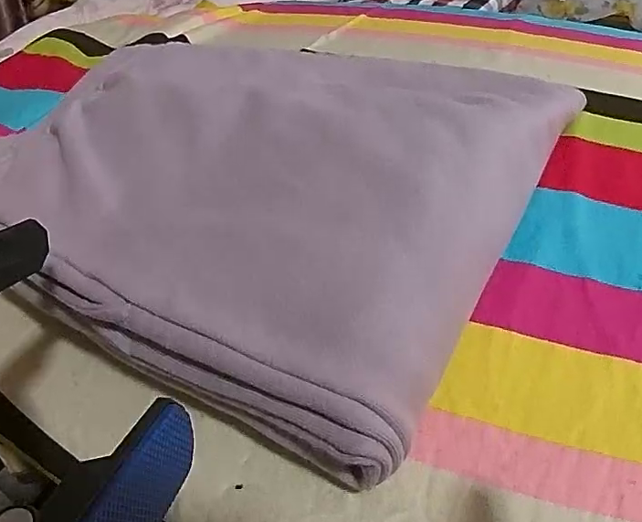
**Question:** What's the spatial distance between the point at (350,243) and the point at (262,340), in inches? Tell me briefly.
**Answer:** 1.9 in

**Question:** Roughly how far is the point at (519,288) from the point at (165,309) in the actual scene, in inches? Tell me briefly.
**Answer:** The distance is about 5.3 in.

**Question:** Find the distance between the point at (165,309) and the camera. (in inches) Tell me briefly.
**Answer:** Maybe 7.5 in.

